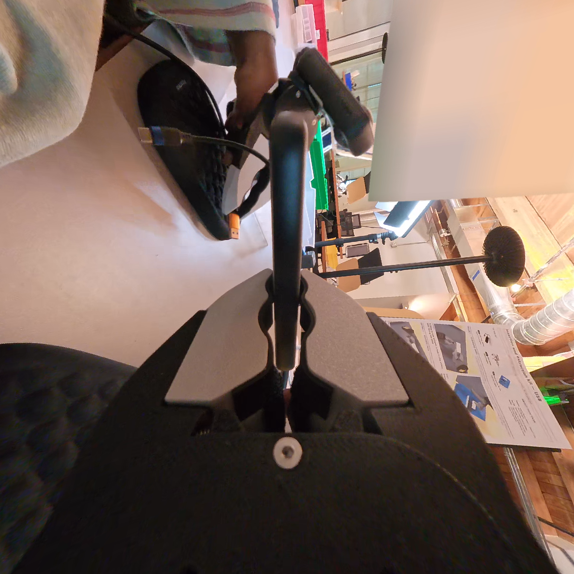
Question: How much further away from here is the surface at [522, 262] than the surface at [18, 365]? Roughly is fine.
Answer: about 52 inches

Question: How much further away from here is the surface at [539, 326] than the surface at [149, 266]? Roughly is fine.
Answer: about 83 inches

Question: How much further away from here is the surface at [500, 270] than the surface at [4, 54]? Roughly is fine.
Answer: about 59 inches

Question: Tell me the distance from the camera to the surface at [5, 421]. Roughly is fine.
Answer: about 4 inches

